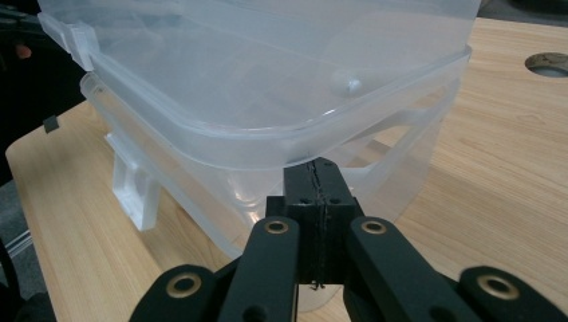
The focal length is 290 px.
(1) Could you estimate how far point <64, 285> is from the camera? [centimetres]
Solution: Approximately 25.8 cm.
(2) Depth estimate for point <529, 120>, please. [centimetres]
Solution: Approximately 27.4 cm.
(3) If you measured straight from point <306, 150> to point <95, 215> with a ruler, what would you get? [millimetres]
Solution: Approximately 297 mm.
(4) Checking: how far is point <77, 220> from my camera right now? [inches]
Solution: Approximately 12.2 in.
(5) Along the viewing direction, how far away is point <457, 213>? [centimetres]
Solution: Approximately 22.8 cm.
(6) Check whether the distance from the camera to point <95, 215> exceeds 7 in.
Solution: Yep.
